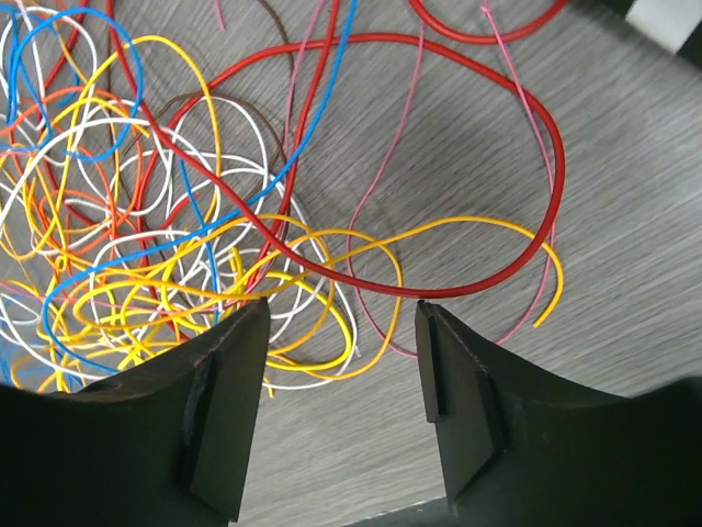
Question: Which is closer: the point at <479, 492>, the point at <310, 206>?
Answer: The point at <479, 492>.

Question: Which is closer: the point at <221, 278>, the point at <567, 58>?
Answer: The point at <567, 58>.

Question: Which is closer: the point at <142, 156>, the point at <636, 300>?
Answer: The point at <636, 300>.

Question: How far is the point at <285, 357> from me, looking through this camera? In cm, please.
Answer: 24.6 centimetres.

Question: What distance separates the point at <479, 492> from the point at <221, 278>? In cm, please.
Answer: 19.2 centimetres.

